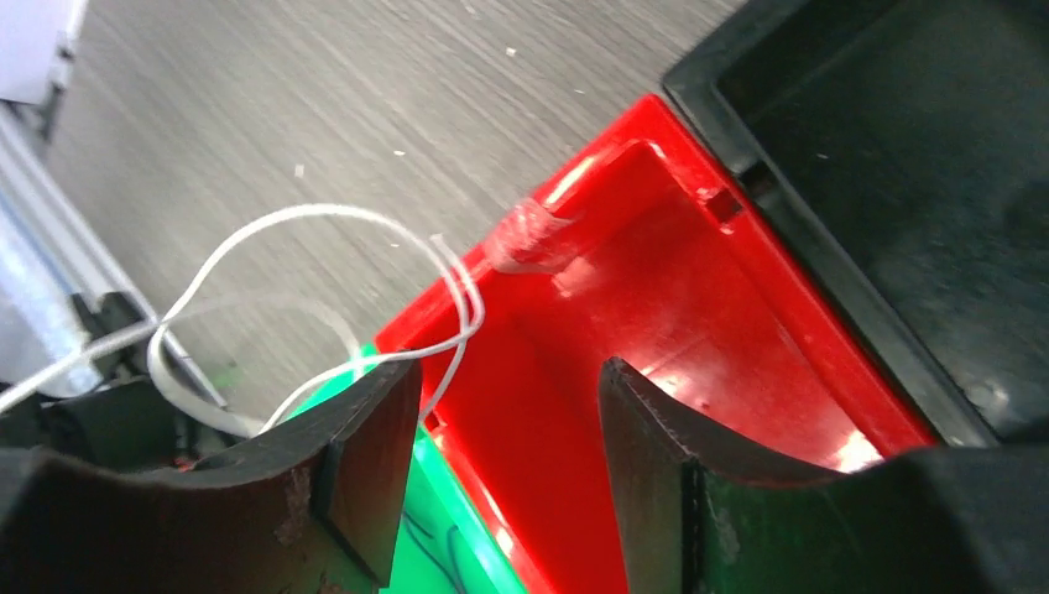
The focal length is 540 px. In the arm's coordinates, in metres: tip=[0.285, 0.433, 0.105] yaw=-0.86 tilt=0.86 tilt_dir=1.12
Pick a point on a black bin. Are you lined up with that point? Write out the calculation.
Black bin: at (891, 162)
Where the gripper would land, going straight down: (598, 326)
Gap right in the picture ≈ 0.101 m
Gap up in the picture ≈ 0.061 m
Picture right, in the arm's axes = (cos(yaw), sin(yaw)) = (cos(-0.86), sin(-0.86)) = (0.652, -0.758)
Picture up, in the arm's axes = (-sin(yaw), cos(yaw)) = (0.758, 0.652)
Move = gap right · picture right + gap up · picture up = 0.101 · (0.652, -0.758) + 0.061 · (0.758, 0.652) = (0.112, -0.037) m
Target = tip + move = (0.285, 0.433) + (0.112, -0.037) = (0.397, 0.396) m
Distance to move = √(0.112² + (-0.037)²) = 0.118 m
Lined up (within 0.02 m)? 0.118 ≥ 0.02, so no
